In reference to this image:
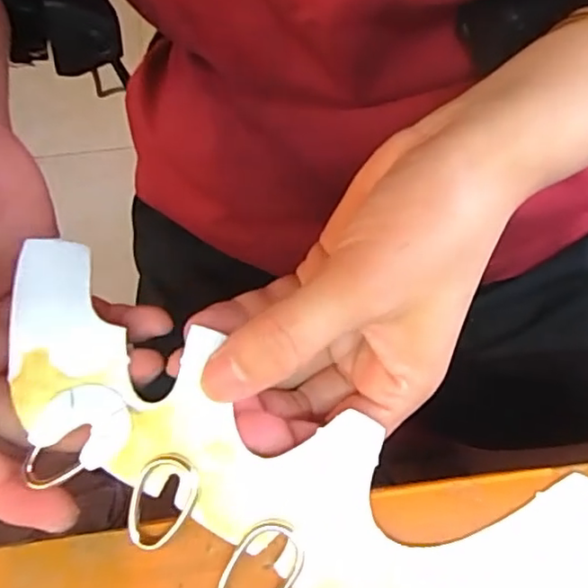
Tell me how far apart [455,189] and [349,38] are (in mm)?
95

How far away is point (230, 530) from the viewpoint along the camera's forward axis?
179 millimetres

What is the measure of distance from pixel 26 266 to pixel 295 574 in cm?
13.1

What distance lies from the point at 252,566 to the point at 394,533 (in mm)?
44

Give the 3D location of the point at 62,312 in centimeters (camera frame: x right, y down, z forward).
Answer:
(-7.5, 0.7, 20.9)

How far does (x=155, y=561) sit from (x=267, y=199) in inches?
8.28

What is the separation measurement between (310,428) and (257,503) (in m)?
0.032

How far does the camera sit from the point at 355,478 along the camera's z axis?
0.180 meters

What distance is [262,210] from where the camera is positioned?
34.9 centimetres

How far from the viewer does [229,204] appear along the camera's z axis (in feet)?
1.168

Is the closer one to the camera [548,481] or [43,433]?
[548,481]

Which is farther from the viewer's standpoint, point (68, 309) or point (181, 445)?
point (68, 309)

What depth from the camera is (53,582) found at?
0.187 meters

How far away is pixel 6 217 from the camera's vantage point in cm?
22.0

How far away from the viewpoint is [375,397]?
0.644ft

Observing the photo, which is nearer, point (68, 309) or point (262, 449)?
point (262, 449)

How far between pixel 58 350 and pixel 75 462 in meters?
0.037

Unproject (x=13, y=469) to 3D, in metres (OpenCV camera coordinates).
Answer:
(-0.086, 0.055, 0.198)

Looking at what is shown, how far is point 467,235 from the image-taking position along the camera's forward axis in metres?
0.180

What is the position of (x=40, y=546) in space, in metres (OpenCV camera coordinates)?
(-0.076, 0.077, 0.190)

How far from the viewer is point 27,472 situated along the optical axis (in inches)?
7.62
